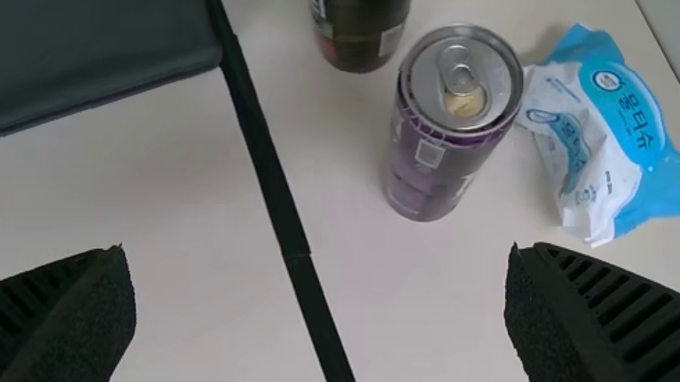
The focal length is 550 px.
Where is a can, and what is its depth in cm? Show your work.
Position in the image: (461, 79)
Edges: (392, 115), (505, 131)
Size in the image = √((505 - 392)² + (131 - 115)²) = 114 px
Physical size ≈ 5.4 cm
Distance = focal length · physical size / size in the image = 550 · 5.4 / 114 = 26.1 cm
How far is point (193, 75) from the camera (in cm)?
40.4
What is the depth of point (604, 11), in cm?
42.0
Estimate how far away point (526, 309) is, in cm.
10.4
